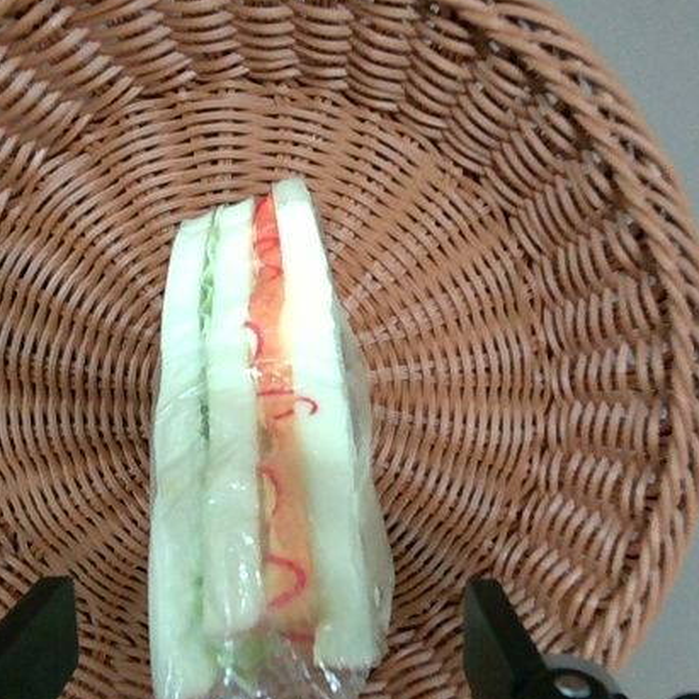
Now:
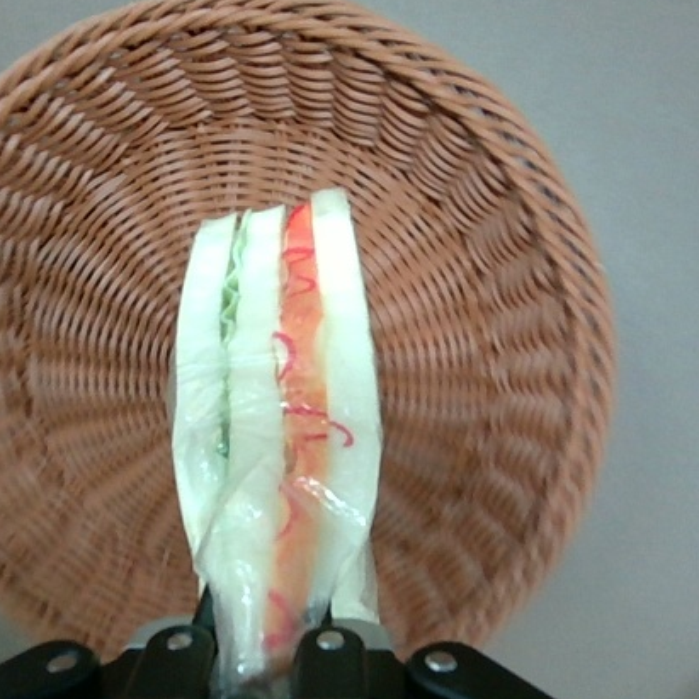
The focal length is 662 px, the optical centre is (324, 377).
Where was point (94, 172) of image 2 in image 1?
[48, 152]
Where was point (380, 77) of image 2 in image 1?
[414, 11]
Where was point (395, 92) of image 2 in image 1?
[432, 31]
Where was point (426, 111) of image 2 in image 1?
[470, 54]
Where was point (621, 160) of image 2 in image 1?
[680, 126]
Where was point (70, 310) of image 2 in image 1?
[21, 328]
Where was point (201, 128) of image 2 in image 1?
[182, 94]
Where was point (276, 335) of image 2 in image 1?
moved
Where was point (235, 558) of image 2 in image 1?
moved
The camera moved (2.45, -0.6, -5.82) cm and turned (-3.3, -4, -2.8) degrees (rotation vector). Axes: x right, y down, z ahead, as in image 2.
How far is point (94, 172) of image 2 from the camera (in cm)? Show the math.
In image 1: (48, 152)
Lens distortion: small
With the camera's turn undone = (48, 152) rotated by (3.3, 4, 2.8) degrees = (108, 103)
Disparity in y = 103 − 172 = -69 px
Pixels from centre = 103 − 377 = -274 px
Depth = (focal length × move down − pixels from centre × move ahead) / disparity = (662 × (-0.6) − (-274) × (-5.82)) / (-69) = (-397.2 − 1594.68) / (-69) = -1991.88 / (-69) = 28.9 cm
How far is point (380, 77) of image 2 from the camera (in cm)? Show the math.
In image 1: (414, 11)
Lens distortion: small
With the camera's turn undone = (414, 11) rotated by (3.3, 4, 2.8) degrees = (485, -40)
Disparity in y = -40 − 77 = -117 px
Pixels from centre = -40 − 377 = -417 px
Depth = (focal length × move down − pixels from centre × move ahead) / disparity = (662 × (-0.6) − (-417) × (-5.82)) / (-117) = (-397.2 − 2426.94) / (-117) = -2824.14 / (-117) = 24.1 cm
